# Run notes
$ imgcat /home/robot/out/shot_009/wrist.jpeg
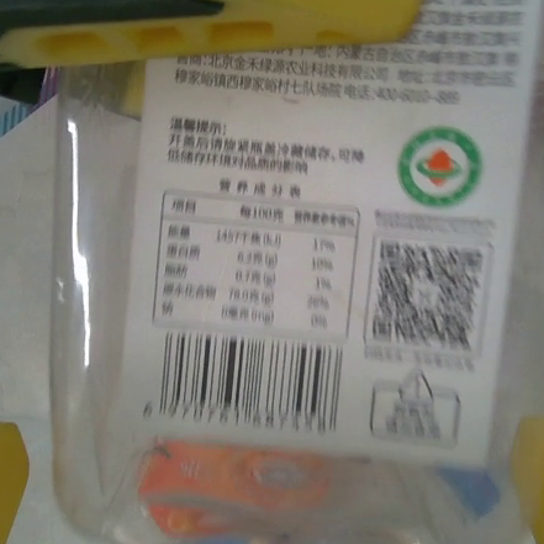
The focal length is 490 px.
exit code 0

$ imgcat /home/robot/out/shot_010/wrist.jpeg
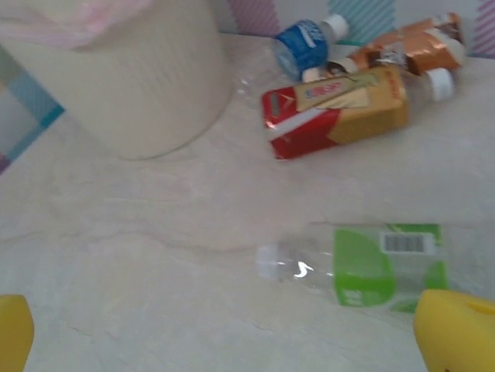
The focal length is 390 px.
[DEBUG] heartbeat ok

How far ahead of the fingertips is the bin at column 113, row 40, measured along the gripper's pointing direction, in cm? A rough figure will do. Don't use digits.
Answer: thirty-two centimetres
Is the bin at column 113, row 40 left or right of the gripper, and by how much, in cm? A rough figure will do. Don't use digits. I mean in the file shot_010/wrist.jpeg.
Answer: ten centimetres left
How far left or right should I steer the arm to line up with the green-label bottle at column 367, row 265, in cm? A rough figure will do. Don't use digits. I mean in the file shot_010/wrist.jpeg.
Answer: eleven centimetres right
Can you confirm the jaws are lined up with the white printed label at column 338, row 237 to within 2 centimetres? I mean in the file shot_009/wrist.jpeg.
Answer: no
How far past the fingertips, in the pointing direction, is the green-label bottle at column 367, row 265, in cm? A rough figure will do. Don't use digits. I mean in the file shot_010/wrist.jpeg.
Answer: fourteen centimetres
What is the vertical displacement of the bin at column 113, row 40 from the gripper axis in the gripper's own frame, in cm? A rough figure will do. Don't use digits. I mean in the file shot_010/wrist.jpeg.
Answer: two centimetres up
